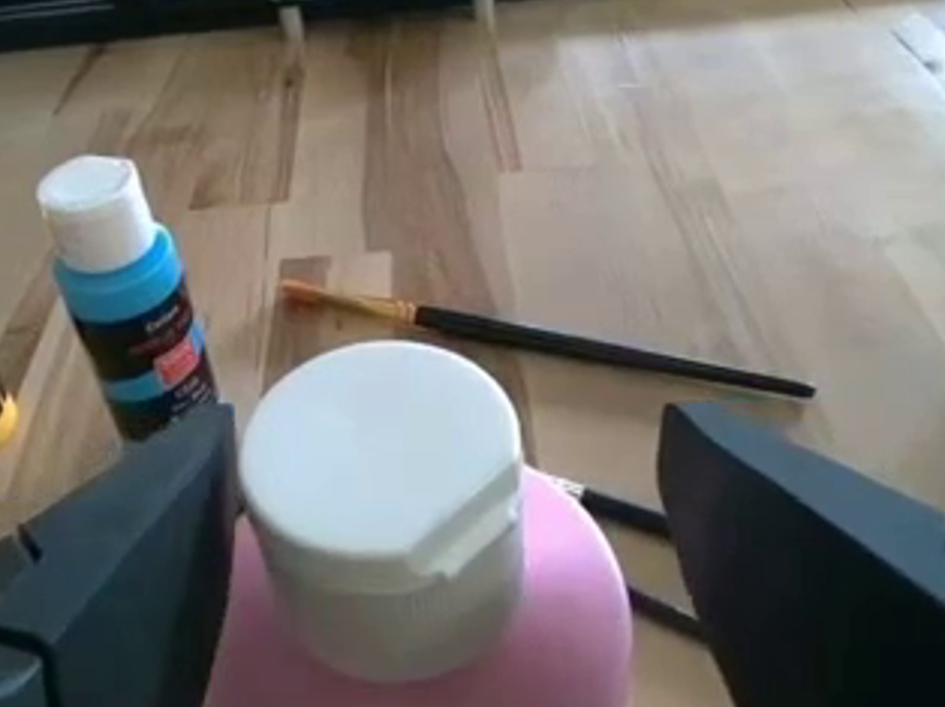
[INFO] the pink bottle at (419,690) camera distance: 0.096 meters
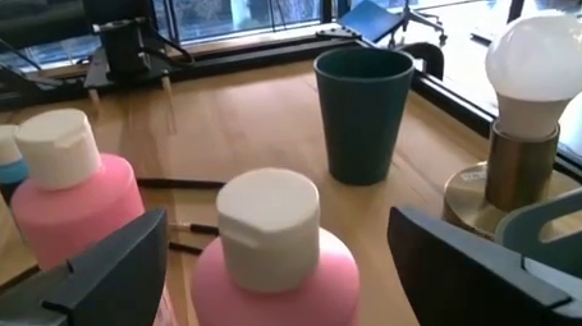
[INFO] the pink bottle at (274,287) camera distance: 0.103 meters
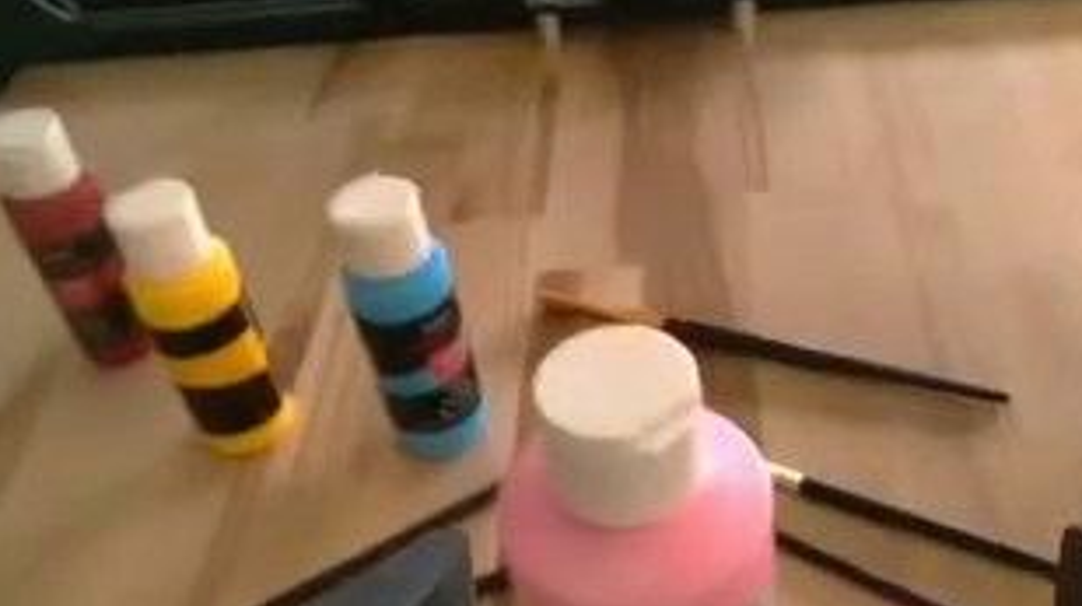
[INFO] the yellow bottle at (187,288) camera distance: 0.358 meters
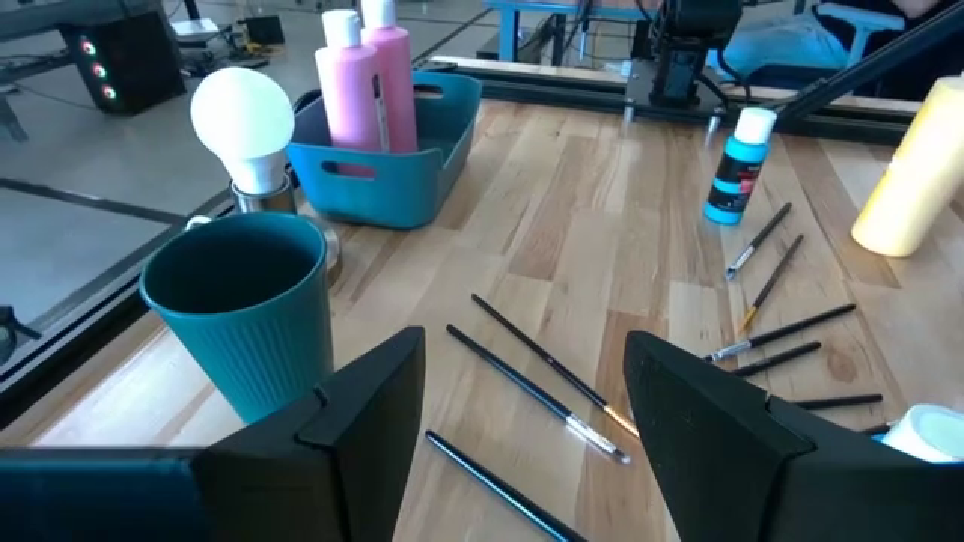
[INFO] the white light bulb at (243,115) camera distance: 0.287 meters
